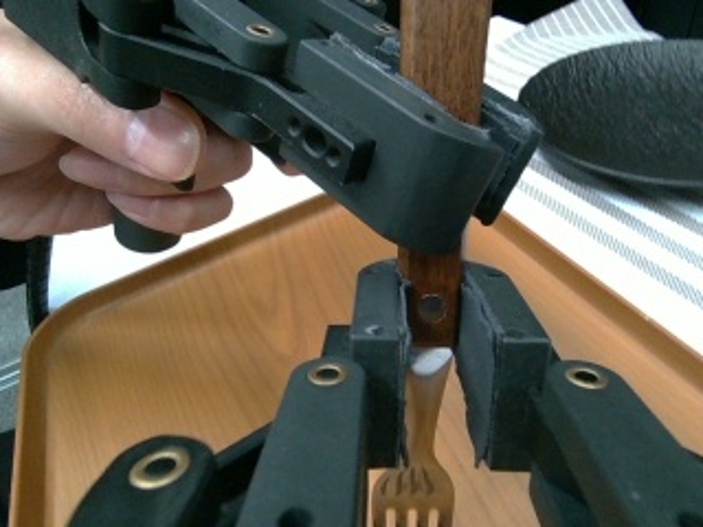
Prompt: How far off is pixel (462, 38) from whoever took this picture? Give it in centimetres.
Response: ~7.4 centimetres.

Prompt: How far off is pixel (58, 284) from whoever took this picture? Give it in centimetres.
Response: ~33.2 centimetres.

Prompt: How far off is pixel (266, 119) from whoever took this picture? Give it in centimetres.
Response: ~9.7 centimetres.

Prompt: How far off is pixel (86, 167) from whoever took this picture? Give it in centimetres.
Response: ~15.7 centimetres.

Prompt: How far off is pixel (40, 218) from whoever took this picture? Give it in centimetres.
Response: ~17.7 centimetres.

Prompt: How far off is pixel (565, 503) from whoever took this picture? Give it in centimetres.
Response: ~6.2 centimetres.

